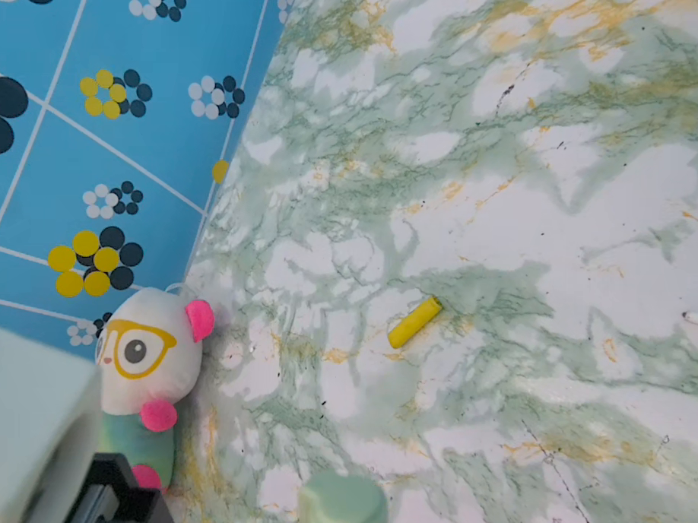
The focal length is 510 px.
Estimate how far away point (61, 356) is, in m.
0.085
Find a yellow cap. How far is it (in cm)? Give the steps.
Location: (414, 320)
Edge pixels: (390, 344), (439, 300)
Span in the image = √((439 − 390)² + (344 − 300)²) = 66 px
True span ≈ 4.2 cm
Depth = focal length × true span ÷ span in the image = 510 × 4.2 ÷ 66 = 32.5 cm
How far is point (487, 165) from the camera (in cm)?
33.8
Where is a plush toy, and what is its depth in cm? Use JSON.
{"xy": [147, 368], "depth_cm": 45.2}
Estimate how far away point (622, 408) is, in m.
0.250
